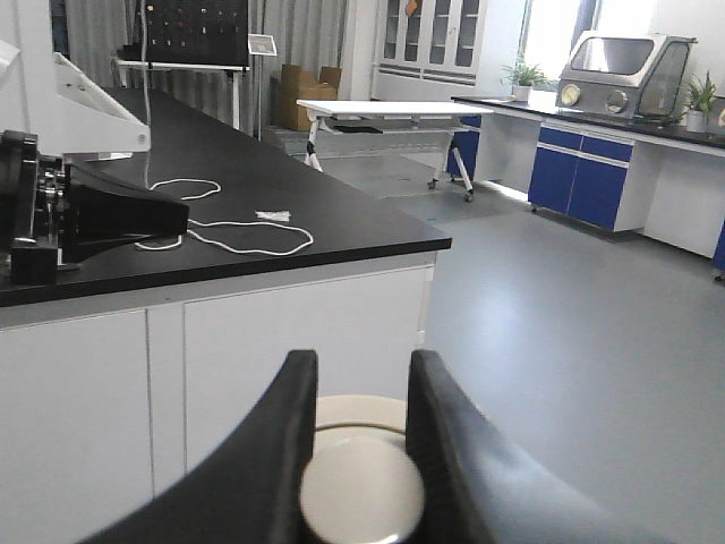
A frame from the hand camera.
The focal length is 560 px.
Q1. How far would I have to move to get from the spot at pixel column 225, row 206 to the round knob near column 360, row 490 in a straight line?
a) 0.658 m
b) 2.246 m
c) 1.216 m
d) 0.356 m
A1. c

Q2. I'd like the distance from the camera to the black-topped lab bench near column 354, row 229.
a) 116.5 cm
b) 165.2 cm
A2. a

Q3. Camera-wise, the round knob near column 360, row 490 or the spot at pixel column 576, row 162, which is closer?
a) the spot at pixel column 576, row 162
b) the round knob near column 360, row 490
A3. b

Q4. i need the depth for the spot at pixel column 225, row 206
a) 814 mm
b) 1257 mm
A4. b

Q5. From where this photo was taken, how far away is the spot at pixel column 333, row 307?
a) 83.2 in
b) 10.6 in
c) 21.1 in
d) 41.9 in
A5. d

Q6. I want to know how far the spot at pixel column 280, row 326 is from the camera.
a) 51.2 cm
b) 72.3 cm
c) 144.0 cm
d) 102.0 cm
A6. d

